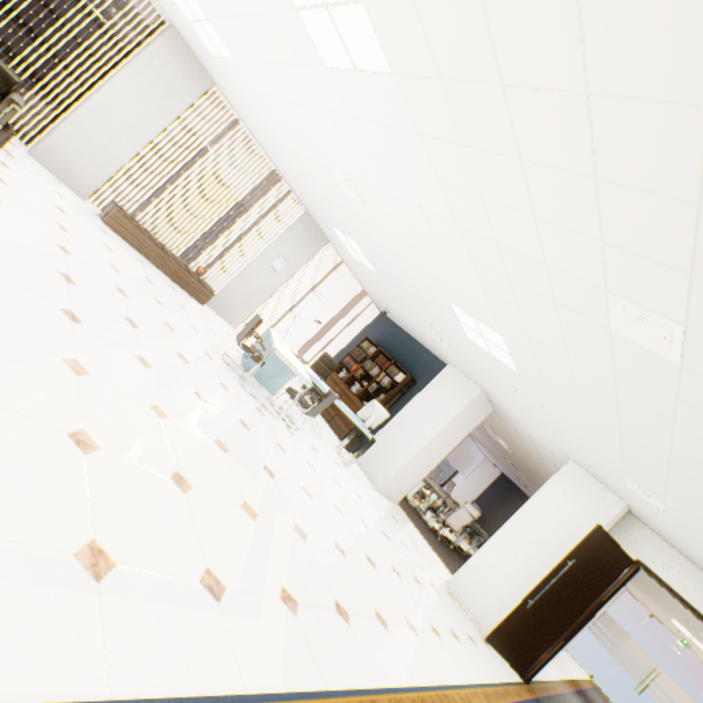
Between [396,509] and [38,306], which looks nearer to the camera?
[38,306]

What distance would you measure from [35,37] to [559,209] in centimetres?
6367

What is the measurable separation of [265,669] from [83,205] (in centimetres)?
706

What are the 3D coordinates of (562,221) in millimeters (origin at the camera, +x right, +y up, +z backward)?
(1363, 850, -2826)

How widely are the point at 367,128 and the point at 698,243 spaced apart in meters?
2.83

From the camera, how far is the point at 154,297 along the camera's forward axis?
5.97 m

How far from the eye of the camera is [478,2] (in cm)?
199

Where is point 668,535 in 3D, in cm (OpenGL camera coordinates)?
(453, -260, -666)

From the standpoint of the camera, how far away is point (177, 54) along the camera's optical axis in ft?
21.5

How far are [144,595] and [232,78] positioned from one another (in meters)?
6.57

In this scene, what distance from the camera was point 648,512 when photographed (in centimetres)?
657

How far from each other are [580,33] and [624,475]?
584cm

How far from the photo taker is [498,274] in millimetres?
4215

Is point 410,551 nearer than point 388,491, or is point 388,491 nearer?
point 410,551

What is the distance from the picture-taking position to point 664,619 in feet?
47.4

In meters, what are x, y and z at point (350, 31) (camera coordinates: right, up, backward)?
(-0.01, 2.29, -2.94)

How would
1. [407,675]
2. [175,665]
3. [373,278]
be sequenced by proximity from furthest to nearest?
[373,278]
[407,675]
[175,665]

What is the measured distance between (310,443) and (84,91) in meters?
6.76

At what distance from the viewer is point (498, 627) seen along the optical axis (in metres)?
6.91

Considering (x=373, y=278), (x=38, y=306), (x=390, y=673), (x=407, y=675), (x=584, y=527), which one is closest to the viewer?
(x=38, y=306)

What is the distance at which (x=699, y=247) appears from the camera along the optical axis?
2172mm

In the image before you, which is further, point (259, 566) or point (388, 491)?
point (388, 491)

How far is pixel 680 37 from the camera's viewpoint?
4.93 feet
